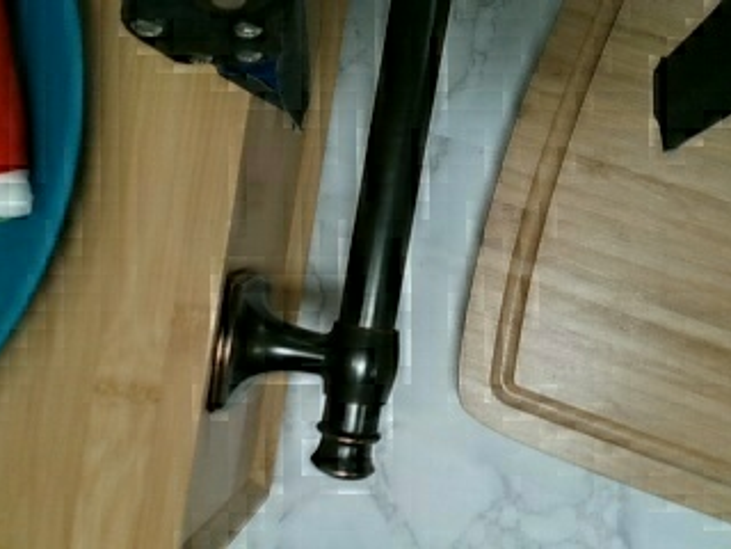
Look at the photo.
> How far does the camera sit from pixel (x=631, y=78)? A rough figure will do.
About 31 centimeters.
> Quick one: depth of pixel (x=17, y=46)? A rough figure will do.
About 21 centimeters.
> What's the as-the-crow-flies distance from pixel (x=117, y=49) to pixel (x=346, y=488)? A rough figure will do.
About 23 centimeters.
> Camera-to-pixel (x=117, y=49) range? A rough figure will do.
About 22 centimeters.
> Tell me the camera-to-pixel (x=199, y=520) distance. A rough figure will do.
About 26 centimeters.
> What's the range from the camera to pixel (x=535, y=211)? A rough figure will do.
About 32 centimeters.
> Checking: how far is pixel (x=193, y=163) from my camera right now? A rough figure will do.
About 22 centimeters.
